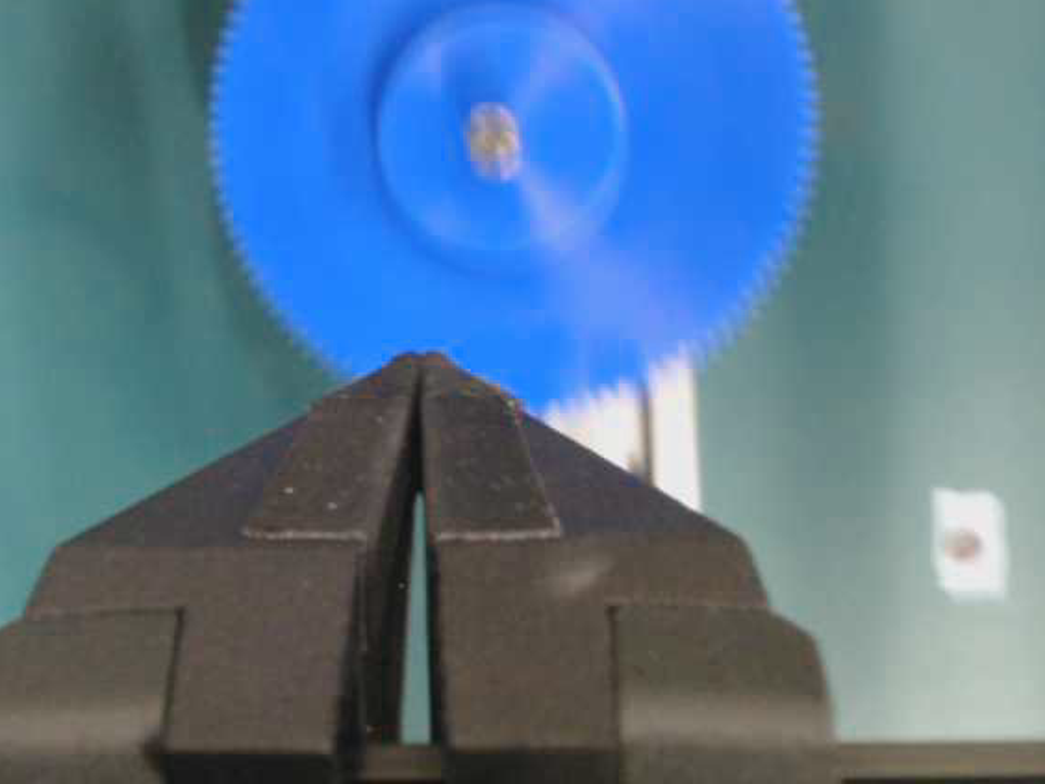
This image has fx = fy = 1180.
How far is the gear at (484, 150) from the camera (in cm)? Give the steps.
True span ~ 14.1 cm
Edge pixels: (215, 150), (812, 150)
Span in pixels = 812 - 215 = 597 px
Distance = focal length * true span / span in pixels = 1180 * 14.1 / 597 = 27.9 cm
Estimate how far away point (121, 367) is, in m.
0.357
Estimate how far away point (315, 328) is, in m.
0.293
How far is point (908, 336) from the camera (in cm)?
33.2
